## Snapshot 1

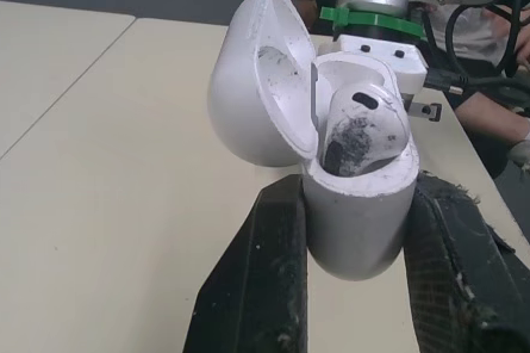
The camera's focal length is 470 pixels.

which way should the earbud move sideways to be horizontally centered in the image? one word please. left
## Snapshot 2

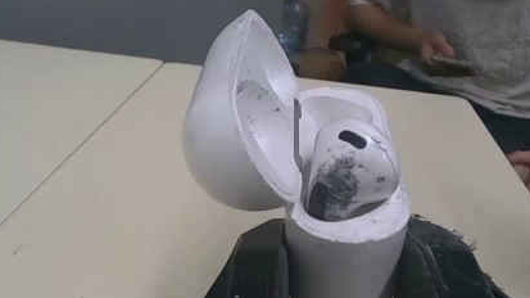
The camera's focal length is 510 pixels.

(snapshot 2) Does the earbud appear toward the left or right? right
